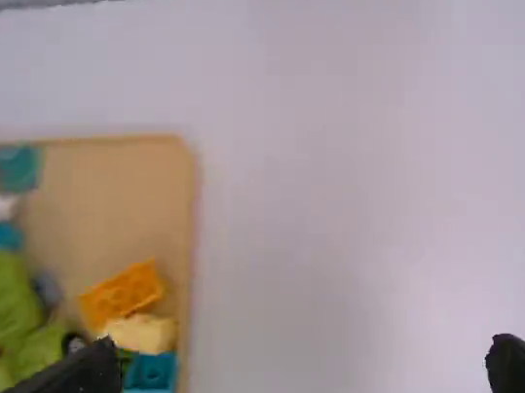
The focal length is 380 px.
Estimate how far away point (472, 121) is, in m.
0.323
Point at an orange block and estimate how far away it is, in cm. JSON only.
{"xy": [121, 294], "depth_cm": 29.6}
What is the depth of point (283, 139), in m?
0.336
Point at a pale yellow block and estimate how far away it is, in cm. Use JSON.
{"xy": [141, 333], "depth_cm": 27.9}
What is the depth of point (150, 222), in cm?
32.9
